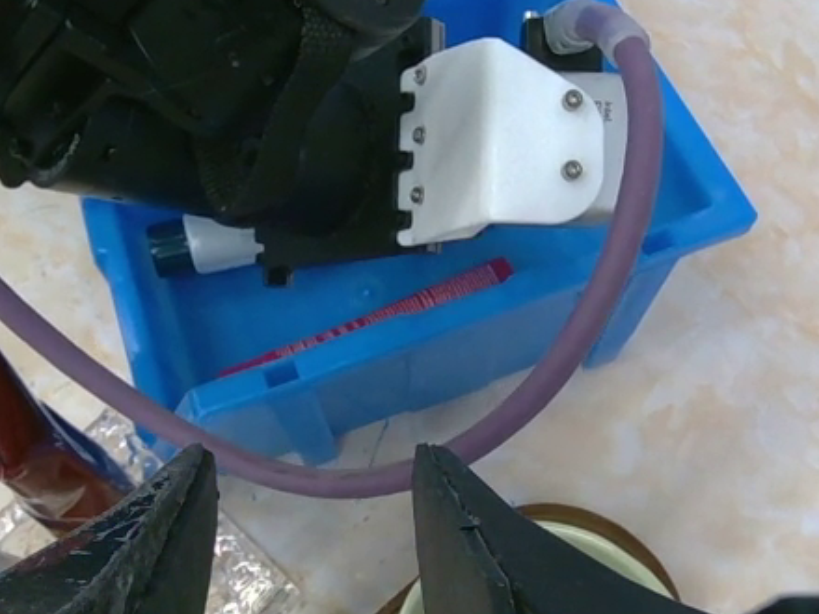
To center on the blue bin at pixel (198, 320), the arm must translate left.
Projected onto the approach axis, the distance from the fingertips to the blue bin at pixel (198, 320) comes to 0.188 metres.
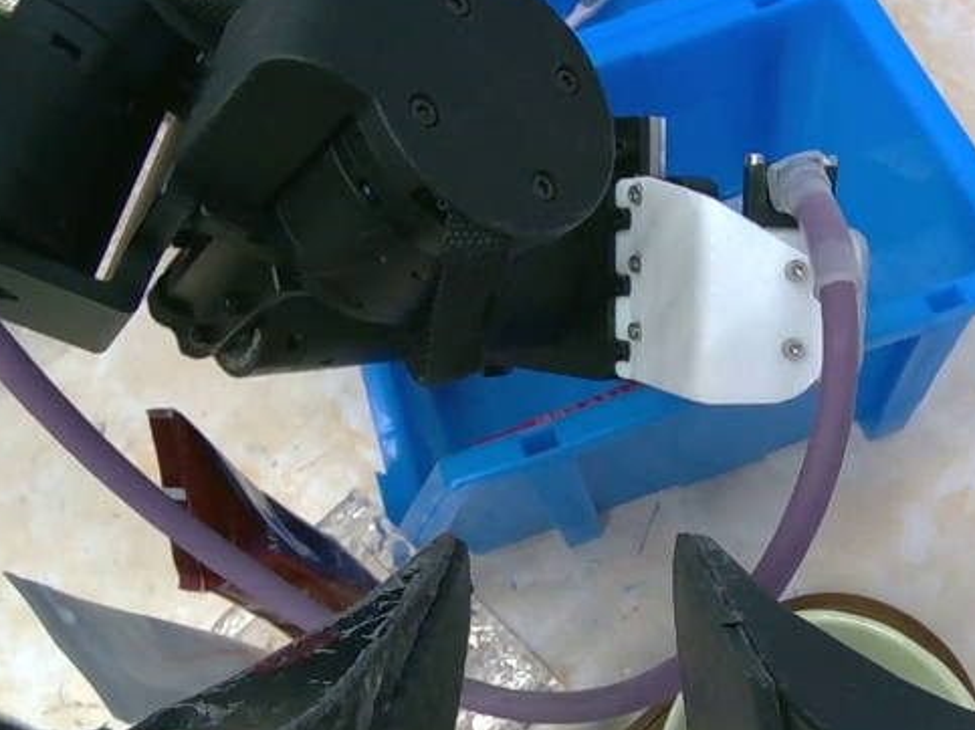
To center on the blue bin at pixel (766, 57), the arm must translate right.
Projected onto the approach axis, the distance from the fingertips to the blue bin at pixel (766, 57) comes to 0.260 metres.
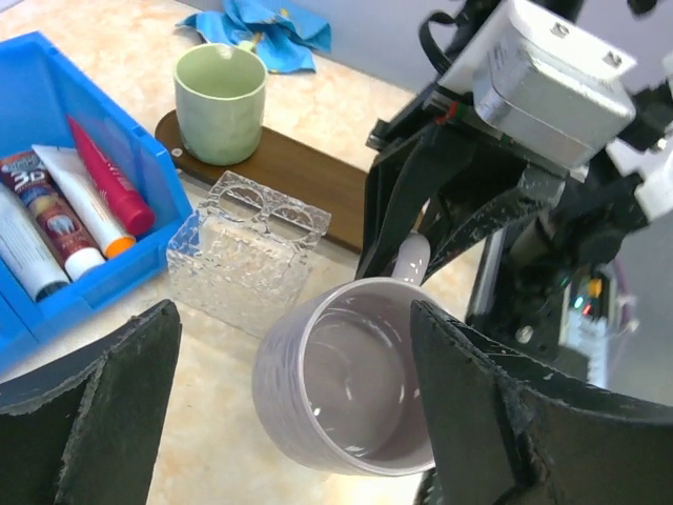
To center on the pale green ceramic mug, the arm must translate left.
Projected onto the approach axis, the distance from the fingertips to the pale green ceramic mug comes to 0.354 metres.
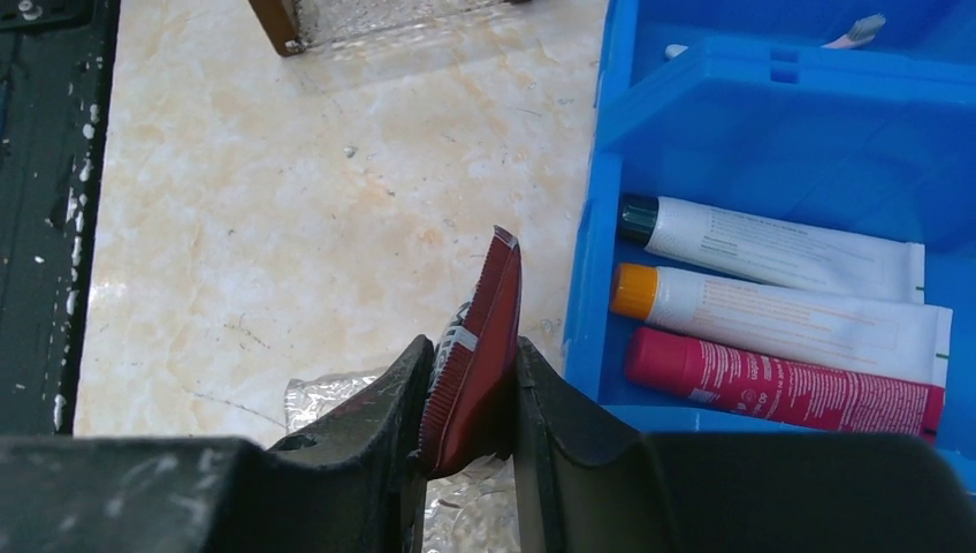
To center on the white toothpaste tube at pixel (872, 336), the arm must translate right.
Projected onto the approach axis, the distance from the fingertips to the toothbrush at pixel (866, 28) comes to 0.241 metres.
